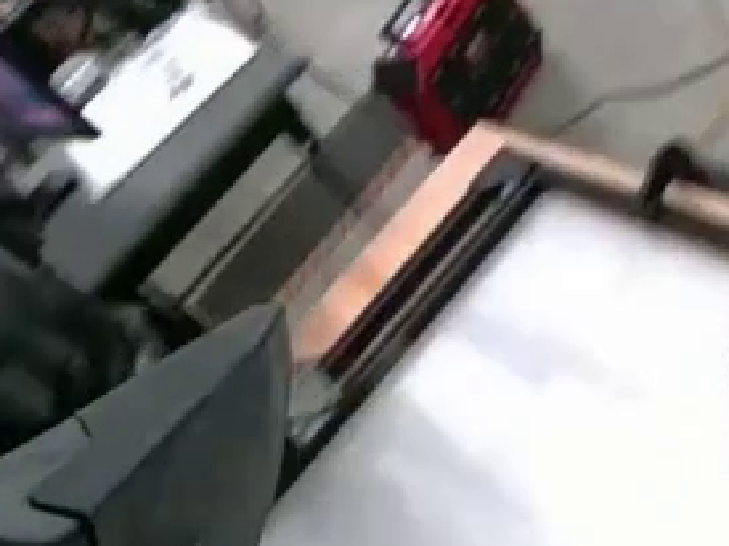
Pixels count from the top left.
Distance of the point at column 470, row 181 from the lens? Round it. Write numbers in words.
ninety-five centimetres

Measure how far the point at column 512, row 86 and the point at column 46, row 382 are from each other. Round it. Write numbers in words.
two hundred seventy-nine centimetres

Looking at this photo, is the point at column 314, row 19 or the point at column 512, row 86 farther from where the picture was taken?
the point at column 314, row 19

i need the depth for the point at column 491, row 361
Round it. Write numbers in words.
seventy-seven centimetres

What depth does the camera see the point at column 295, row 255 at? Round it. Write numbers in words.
two hundred eighty-four centimetres

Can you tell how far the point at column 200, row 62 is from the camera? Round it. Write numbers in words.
one hundred thirty-two centimetres

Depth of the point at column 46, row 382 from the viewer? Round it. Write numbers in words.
twenty-four centimetres

